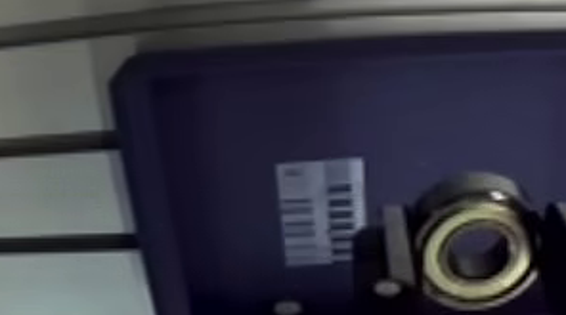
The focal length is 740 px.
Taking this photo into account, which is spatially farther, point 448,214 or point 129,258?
point 129,258

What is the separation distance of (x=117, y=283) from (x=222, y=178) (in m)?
0.081

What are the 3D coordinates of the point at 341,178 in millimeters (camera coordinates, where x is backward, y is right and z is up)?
(-305, 24, -9)

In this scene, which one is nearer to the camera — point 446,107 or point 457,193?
point 457,193

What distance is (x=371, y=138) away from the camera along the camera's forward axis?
0.297 m

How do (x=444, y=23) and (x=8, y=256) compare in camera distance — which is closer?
(x=444, y=23)

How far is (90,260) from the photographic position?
336 millimetres

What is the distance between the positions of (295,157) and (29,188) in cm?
12.3

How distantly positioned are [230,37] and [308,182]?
68 millimetres

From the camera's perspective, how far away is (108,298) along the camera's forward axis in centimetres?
34.4

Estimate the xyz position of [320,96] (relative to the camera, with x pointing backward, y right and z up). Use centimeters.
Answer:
(-29.1, 1.5, 2.4)

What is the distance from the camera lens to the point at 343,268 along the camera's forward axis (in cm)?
32.3

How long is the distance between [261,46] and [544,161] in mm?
128

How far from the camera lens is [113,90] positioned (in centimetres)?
26.5

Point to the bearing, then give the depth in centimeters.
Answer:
[477, 254], 17.8 centimeters

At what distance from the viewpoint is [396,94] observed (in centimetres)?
29.0

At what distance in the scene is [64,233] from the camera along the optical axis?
330 millimetres

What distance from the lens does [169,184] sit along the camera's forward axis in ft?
0.967
